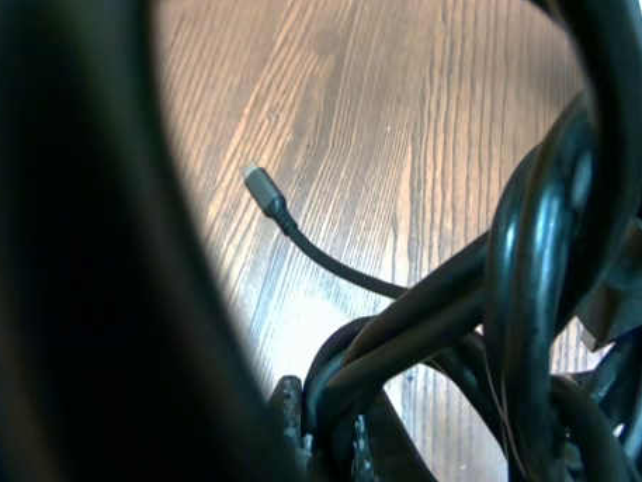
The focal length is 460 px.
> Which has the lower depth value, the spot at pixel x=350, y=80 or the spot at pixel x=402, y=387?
Closer: the spot at pixel x=402, y=387
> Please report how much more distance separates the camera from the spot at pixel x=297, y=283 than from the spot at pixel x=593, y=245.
That's about 29.3 centimeters.
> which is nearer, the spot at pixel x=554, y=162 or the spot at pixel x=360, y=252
The closer one is the spot at pixel x=554, y=162.
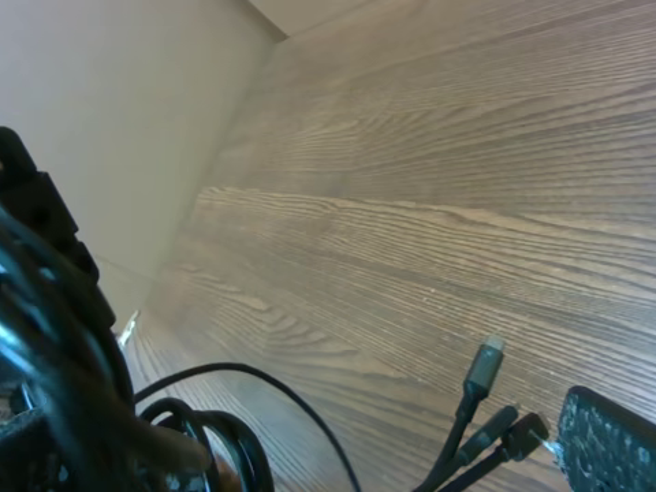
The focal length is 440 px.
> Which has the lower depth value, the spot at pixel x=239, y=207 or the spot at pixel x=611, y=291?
Closer: the spot at pixel x=611, y=291
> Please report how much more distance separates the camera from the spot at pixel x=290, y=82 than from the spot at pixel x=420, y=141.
That's about 36.3 centimeters.
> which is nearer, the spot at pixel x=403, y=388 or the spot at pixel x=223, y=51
The closer one is the spot at pixel x=403, y=388.
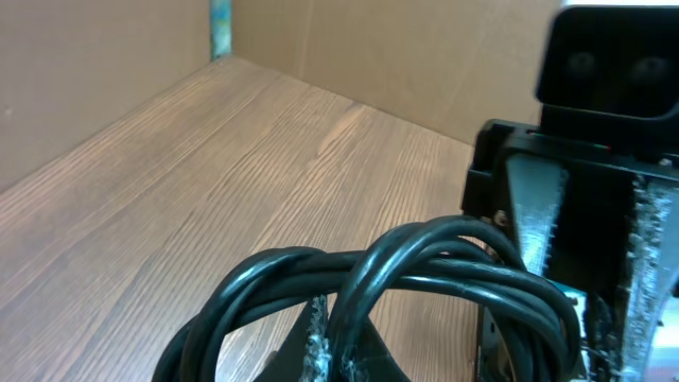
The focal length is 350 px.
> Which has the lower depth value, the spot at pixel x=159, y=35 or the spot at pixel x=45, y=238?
Closer: the spot at pixel x=45, y=238
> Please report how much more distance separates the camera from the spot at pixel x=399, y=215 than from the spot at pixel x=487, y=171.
That's about 47.9 centimeters.
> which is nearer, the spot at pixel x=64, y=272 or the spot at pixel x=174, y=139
The closer one is the spot at pixel x=64, y=272.
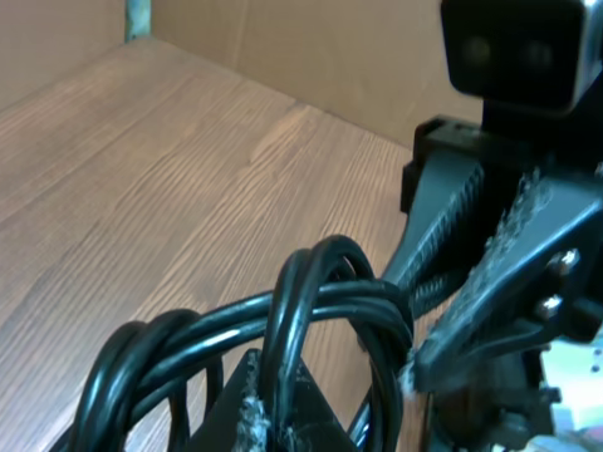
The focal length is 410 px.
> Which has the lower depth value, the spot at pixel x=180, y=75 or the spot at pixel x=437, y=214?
Closer: the spot at pixel x=437, y=214
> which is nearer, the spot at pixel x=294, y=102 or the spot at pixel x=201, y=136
The closer one is the spot at pixel x=201, y=136.
